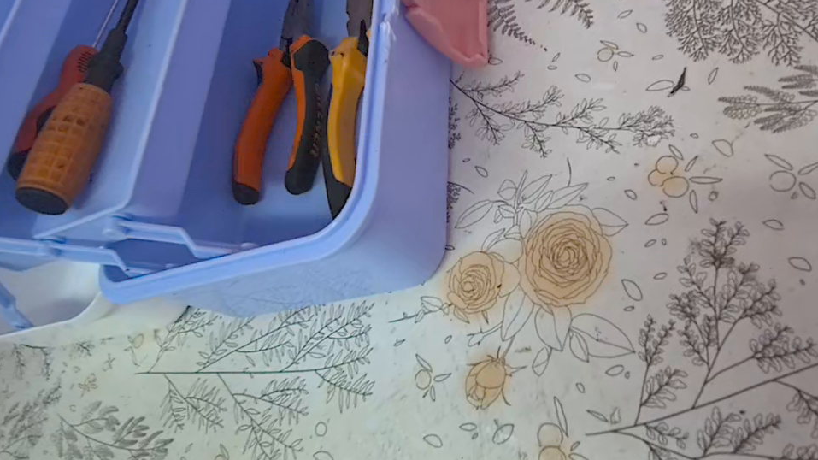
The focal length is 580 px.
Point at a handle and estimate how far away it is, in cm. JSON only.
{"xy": [274, 78], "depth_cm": 35.4}
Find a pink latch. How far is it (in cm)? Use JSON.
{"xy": [445, 7], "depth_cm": 28.3}
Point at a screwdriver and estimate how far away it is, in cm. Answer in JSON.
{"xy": [63, 153], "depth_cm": 27.8}
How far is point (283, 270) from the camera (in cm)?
22.0
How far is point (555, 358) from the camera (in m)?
0.222
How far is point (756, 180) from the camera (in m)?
0.214
